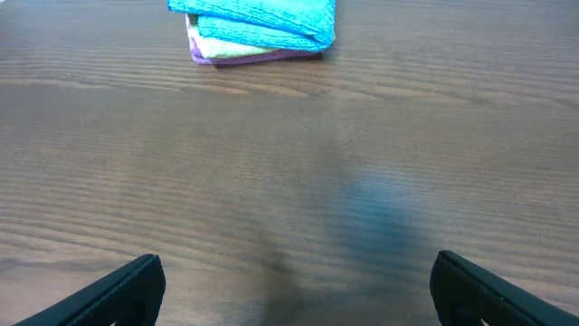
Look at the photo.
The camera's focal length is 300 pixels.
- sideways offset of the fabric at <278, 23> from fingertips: 1.2 cm to the left
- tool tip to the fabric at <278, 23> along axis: 23.8 cm
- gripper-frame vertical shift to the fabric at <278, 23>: 6.9 cm up
